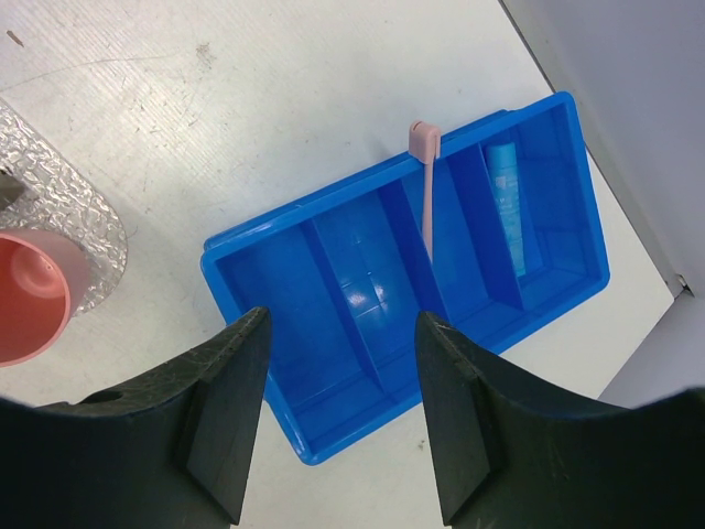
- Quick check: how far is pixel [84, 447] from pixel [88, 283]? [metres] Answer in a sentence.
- Measured in 3D, the distance from pixel [84, 447] to pixel [88, 283] is 0.349 m.
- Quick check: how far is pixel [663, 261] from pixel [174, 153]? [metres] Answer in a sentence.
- Measured in 3D, the distance from pixel [663, 261] to pixel [174, 153] is 0.638 m.
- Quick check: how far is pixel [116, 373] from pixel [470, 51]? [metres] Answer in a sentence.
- Measured in 3D, the distance from pixel [116, 373] to pixel [470, 51] is 0.450 m.
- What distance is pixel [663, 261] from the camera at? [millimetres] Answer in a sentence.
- Measured from the camera, pixel [663, 261] is 599 mm away.
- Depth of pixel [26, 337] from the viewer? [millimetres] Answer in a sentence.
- The camera is separated from pixel [26, 337] by 270 mm.
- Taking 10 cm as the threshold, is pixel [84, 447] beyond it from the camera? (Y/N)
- N
